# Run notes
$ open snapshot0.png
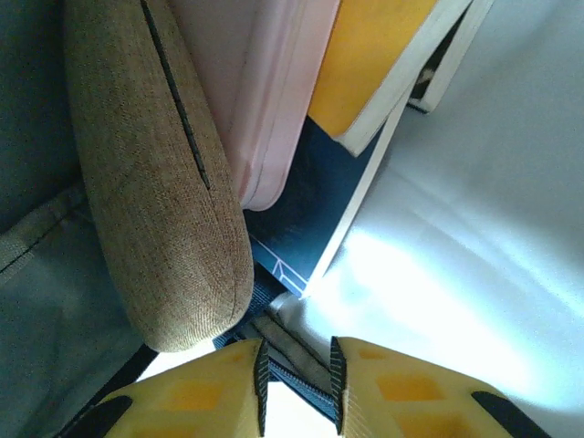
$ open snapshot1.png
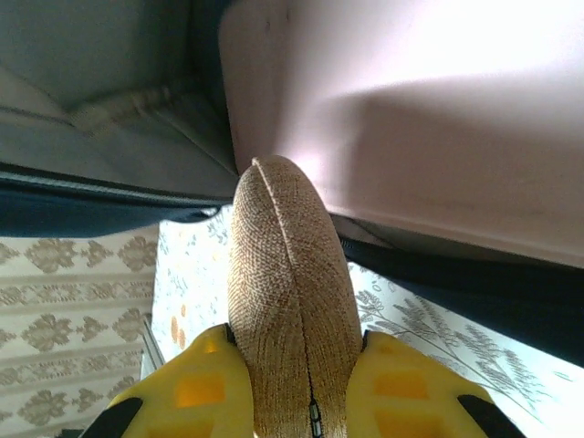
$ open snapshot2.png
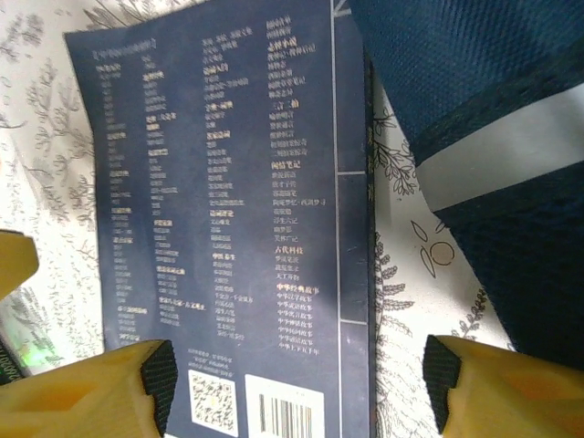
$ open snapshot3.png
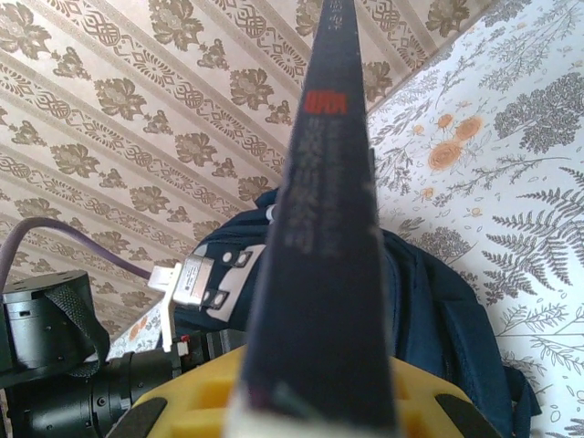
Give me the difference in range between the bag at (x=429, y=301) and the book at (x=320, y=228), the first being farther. 9.3 inches
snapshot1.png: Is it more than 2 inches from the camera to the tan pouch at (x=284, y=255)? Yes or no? yes
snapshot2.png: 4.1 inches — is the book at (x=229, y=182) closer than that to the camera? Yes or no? no
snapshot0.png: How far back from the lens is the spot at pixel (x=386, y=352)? 3.1 inches
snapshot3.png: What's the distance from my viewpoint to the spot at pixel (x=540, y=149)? 13.9 inches
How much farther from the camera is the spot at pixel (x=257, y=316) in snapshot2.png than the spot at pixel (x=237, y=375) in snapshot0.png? 2.6 inches
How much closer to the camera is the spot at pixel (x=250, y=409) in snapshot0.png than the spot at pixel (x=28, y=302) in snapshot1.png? 20.4 inches
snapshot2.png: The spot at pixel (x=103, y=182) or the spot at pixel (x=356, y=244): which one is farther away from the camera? the spot at pixel (x=103, y=182)
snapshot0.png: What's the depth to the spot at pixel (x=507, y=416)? 2.2 inches
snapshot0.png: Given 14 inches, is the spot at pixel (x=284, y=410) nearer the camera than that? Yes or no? yes
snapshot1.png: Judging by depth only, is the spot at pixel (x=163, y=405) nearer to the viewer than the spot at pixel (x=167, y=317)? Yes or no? yes
